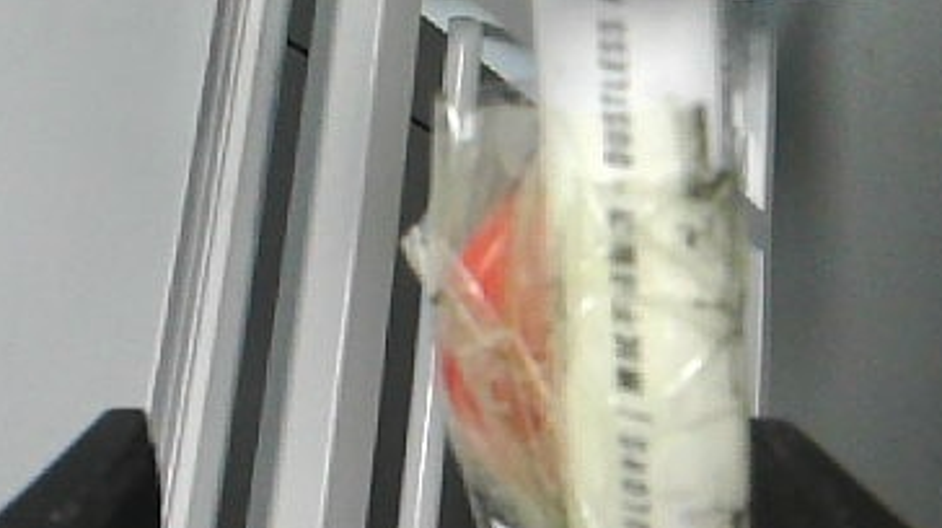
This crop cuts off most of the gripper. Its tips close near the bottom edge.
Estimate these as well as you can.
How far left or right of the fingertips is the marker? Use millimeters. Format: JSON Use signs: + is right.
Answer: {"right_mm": 16}
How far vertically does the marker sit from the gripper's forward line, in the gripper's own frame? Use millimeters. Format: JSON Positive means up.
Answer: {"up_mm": 17}
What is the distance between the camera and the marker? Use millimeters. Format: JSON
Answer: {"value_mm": 98}
